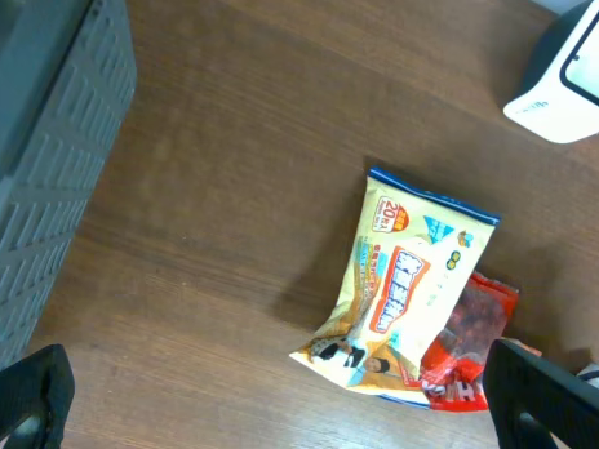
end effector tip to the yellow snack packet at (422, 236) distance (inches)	13.8
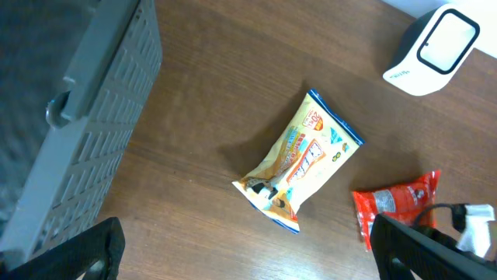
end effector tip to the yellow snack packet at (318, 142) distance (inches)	13.4
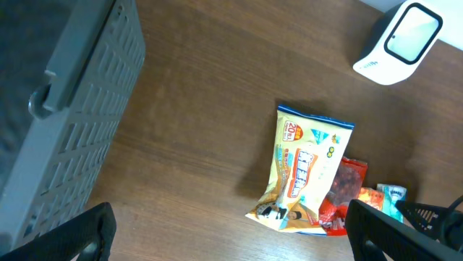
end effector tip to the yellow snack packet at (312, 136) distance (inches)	14.0
